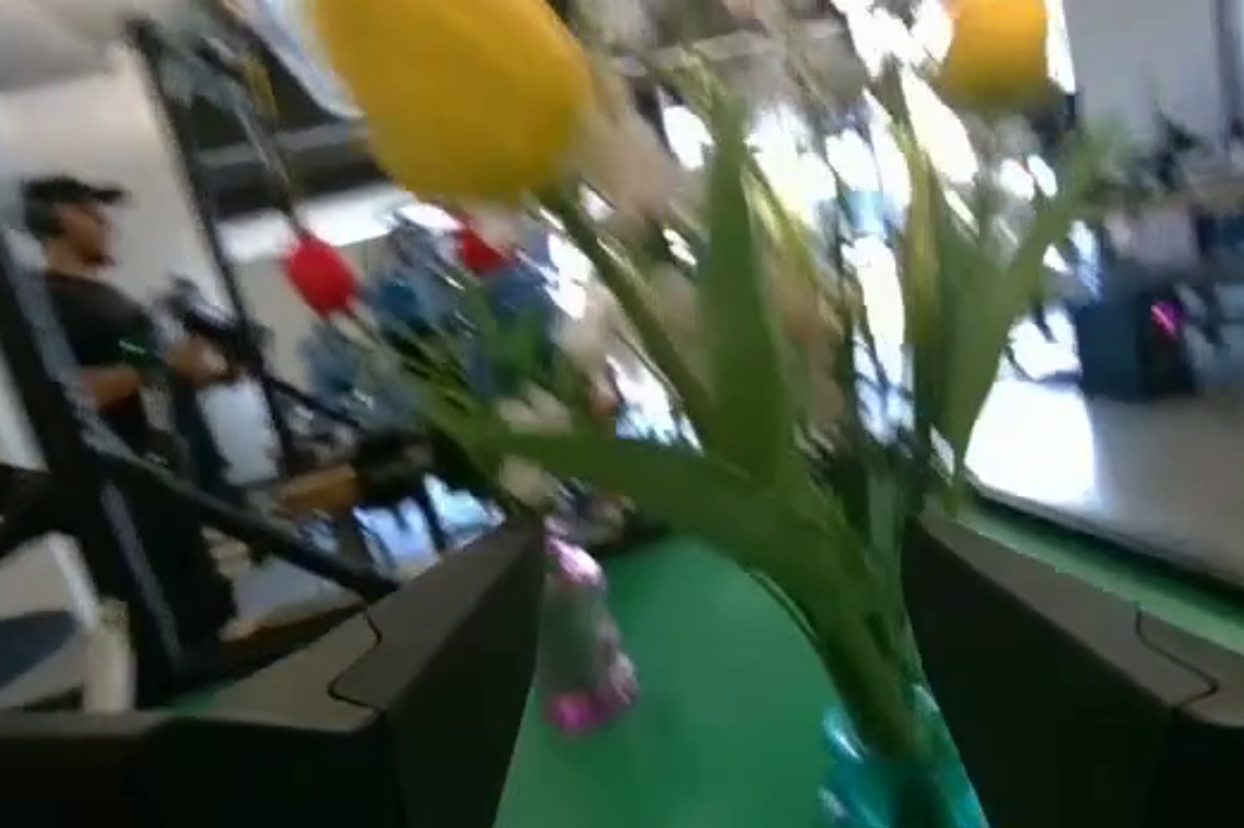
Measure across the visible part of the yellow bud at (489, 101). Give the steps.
True size ≈ 3.3 cm
Opposite edges: (356, 101), (590, 101)
Size in pixels = 590 − 356 = 234 px
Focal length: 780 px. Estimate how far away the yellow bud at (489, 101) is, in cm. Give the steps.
Distance = focal length × true size / size in pixels = 780 × 3.3 / 234 = 11.0 cm
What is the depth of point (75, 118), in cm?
404.2
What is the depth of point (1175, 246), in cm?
344.6
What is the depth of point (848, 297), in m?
0.208
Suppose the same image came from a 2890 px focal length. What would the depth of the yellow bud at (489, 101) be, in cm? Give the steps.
Distance = focal length × true size / size in pixels = 2890 × 3.3 / 234 = 40.8 cm
